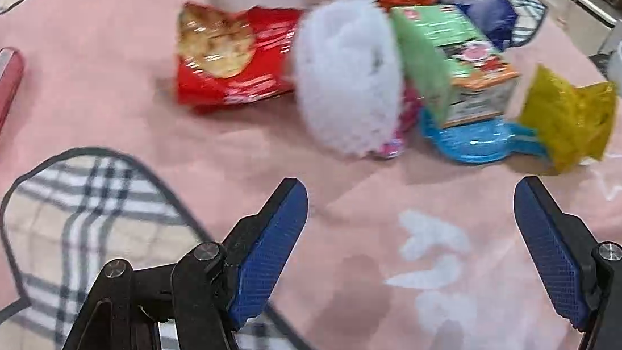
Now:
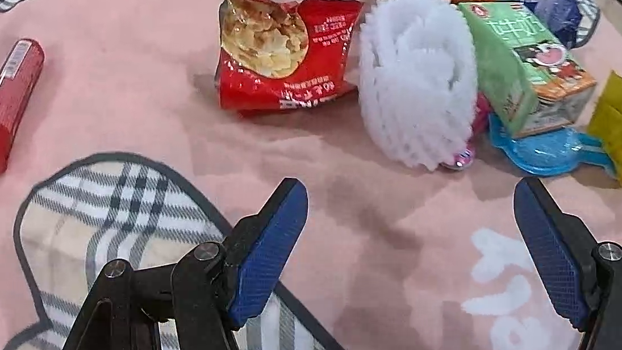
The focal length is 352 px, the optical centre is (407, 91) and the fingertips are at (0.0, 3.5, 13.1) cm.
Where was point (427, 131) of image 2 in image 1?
[356, 123]
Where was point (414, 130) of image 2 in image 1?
[344, 122]
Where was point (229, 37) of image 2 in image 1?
[185, 43]
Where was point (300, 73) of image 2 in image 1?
[246, 73]
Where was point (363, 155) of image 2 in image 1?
[302, 145]
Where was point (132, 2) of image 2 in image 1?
[103, 14]
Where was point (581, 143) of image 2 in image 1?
[513, 133]
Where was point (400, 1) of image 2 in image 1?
[334, 8]
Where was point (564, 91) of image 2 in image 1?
[485, 82]
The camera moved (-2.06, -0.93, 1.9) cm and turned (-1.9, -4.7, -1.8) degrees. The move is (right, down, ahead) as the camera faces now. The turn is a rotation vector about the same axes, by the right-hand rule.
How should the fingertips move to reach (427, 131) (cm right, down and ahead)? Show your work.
Match in image 1: (356, 123)
Lens distortion: small
With the camera's turn undone = (356, 123) rotated by (1.9, 4.7, 1.8) degrees = (384, 110)
Shift in x = 384 - 427 = -43 px
Pixels from centre = 384 - 407 = -23 px
Depth = (focal length * move right - pixels from centre * move ahead) / shift = (352 * (-2.06) - (-23) * 1.9) / (-43) = (-725.12 - (-43.7)) / (-43) = -681.42 / (-43) = 15.8 cm
Right of the camera = (x - centre x) * depth / focal length = (427 - 407) * 15.8 / 352 = 0.9 cm
Down from the camera = (y - centre y) * depth / focal length = (131 - 91) * 15.8 / 352 = 1.8 cm
Offset = (right, down, depth) - fingertips = (0.9, 1.8, 15.8) - (0.0, 3.5, 13.1) = (0.9, -1.7, 2.7) cm
If I closed now, would that point be between the fingertips? no
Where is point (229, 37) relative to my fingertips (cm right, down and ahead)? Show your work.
Match in image 1: (185, 43)
Lens distortion: too large to triangulate
Estimated depth ~ 14.3 cm
Right of the camera ~ -8.0 cm
Down from the camera ~ -2.4 cm
Offset = (right, down, depth) - fingertips = (-8.0, -2.4, 14.3) - (0.0, 3.5, 13.1) = (-8.0, -5.9, 1.2) cm
If I closed now, would that point be between the fingertips? no
